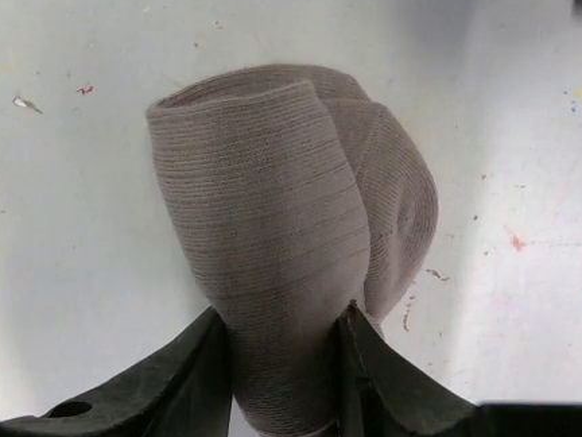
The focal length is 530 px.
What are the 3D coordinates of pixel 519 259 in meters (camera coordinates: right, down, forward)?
(0.074, 0.013, 0.168)

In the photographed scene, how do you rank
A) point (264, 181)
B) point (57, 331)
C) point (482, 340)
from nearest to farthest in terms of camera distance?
point (264, 181), point (57, 331), point (482, 340)

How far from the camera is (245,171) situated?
10.9 centimetres

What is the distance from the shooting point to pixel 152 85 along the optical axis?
13.4 centimetres

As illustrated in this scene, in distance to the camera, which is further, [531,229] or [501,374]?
[501,374]

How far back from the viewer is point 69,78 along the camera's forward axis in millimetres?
131

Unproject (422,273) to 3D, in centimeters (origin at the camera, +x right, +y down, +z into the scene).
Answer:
(4.1, 1.7, 16.6)

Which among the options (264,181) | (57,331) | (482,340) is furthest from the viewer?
(482,340)

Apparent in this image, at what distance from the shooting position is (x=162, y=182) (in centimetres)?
11.6

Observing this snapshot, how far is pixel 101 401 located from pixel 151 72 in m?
0.084

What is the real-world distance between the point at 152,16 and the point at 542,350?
16.5 cm

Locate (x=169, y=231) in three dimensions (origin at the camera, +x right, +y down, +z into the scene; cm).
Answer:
(-3.4, 0.4, 15.0)

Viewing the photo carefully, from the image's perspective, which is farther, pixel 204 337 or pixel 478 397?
pixel 478 397

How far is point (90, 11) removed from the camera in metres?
0.126

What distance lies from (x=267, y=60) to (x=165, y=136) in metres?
0.038

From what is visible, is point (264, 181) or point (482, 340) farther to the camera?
point (482, 340)

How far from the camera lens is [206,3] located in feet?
0.422

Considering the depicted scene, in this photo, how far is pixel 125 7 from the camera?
0.415 feet

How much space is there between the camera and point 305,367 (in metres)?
0.123

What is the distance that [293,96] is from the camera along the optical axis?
0.111 meters

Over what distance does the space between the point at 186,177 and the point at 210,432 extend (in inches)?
1.99

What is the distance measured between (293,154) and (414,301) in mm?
81

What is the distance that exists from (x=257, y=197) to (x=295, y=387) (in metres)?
0.047
